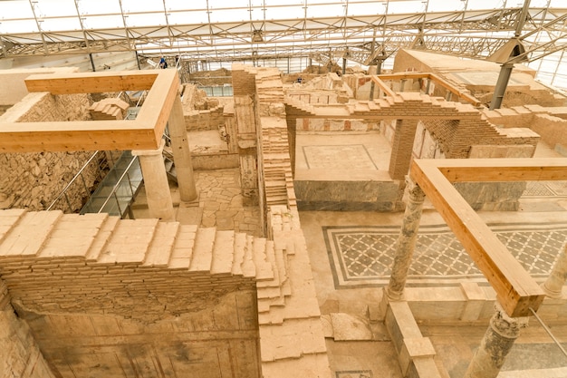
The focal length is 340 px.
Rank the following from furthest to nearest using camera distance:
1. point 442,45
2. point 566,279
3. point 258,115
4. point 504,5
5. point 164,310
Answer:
1. point 442,45
2. point 504,5
3. point 258,115
4. point 566,279
5. point 164,310

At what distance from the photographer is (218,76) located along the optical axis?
87.9ft

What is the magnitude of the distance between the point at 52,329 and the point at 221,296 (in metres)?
2.29

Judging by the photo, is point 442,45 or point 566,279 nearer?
point 566,279

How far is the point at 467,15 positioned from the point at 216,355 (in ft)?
49.6

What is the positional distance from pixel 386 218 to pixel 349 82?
10129mm

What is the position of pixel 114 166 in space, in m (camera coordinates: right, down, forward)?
(-3.93, -0.53, 7.99)

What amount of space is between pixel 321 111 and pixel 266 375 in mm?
5738

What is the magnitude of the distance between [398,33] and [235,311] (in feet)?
47.9

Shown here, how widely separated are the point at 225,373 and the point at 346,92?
485 inches

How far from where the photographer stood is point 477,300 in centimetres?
536

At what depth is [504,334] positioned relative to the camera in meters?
3.04

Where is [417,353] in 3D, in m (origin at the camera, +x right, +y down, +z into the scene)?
(1.77, 2.18, 4.54)

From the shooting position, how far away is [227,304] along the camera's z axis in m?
4.30

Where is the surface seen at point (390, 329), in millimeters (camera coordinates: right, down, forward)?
(1666, 2180, 5328)

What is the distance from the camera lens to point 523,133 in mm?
8047

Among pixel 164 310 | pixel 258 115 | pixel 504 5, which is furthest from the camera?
pixel 504 5

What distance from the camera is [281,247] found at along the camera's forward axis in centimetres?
474

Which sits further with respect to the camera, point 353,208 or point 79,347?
point 353,208

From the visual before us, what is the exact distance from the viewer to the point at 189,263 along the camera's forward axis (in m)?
3.95

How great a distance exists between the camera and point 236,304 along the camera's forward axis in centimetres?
432

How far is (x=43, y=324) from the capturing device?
439cm

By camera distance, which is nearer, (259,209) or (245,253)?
(245,253)
